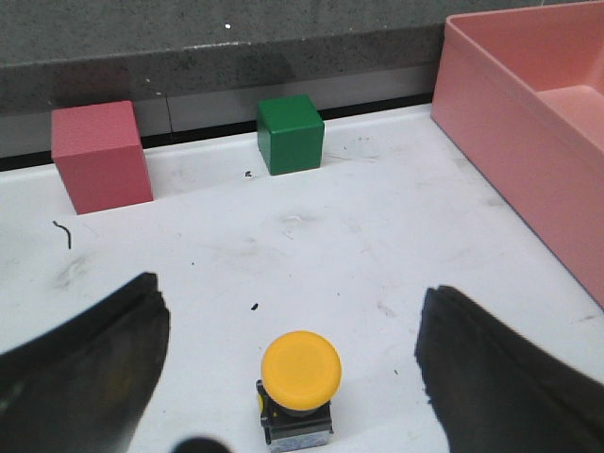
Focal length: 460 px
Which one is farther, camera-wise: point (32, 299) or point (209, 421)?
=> Point (32, 299).
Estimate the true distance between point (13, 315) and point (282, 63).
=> 28 centimeters.
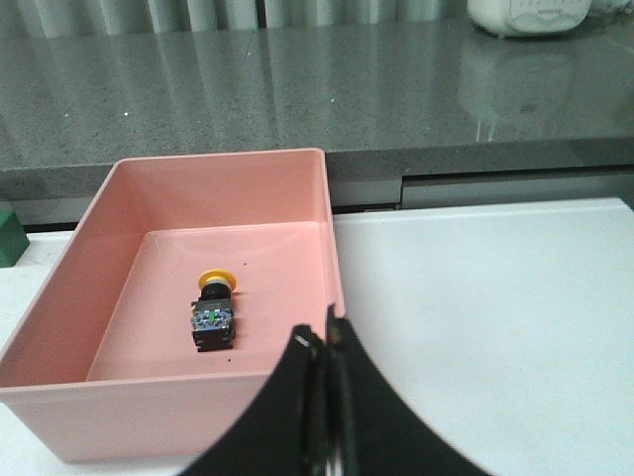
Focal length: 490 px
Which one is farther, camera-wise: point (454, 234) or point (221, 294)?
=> Point (454, 234).
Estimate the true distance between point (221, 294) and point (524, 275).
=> 32 centimeters.
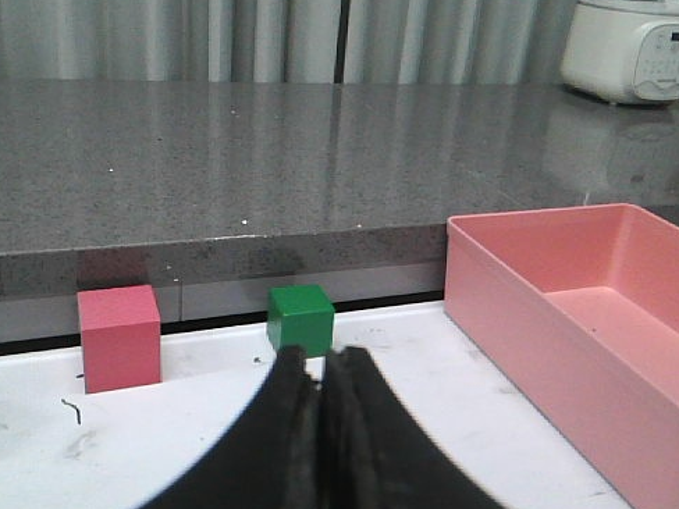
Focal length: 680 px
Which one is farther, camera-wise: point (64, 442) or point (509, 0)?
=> Point (509, 0).
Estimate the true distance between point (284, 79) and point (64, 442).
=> 89 centimeters.
